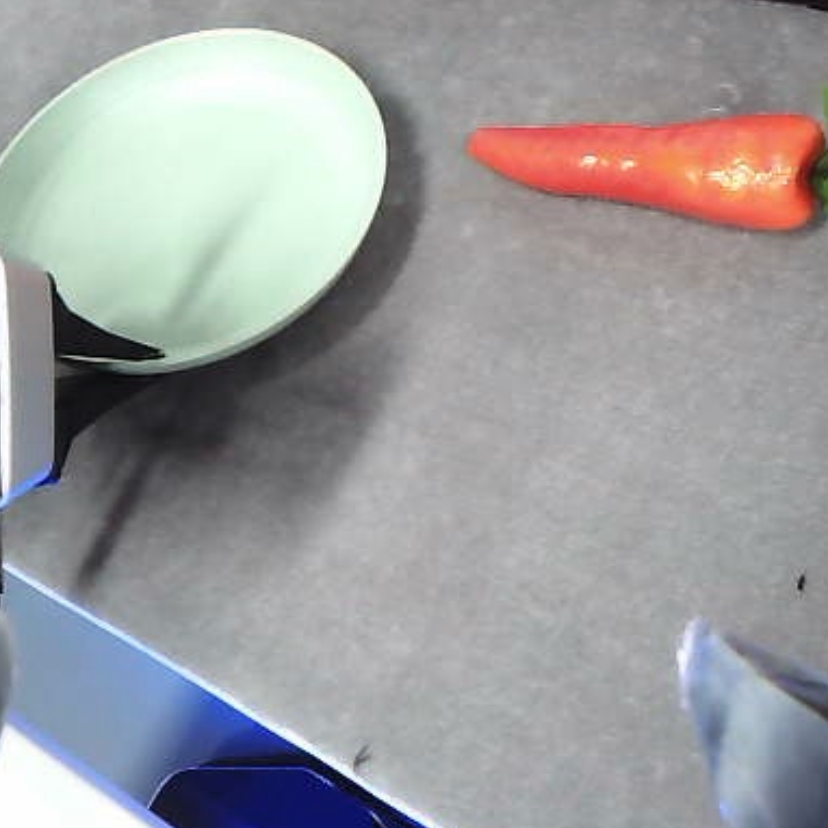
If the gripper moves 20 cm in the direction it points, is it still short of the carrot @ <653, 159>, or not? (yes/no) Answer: yes
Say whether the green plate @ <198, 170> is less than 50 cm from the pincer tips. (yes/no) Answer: yes
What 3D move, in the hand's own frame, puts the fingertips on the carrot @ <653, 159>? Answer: right by 11.3 cm, up by 4.4 cm, forward by 27.0 cm
